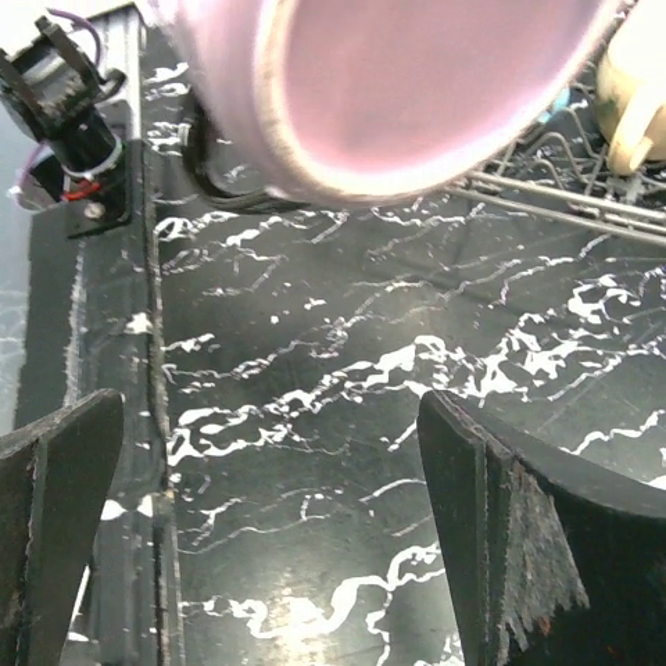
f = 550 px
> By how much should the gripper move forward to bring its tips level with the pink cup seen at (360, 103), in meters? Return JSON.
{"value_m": 0.024}
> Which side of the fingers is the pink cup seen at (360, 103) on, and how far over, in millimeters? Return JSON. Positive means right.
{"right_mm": 21}
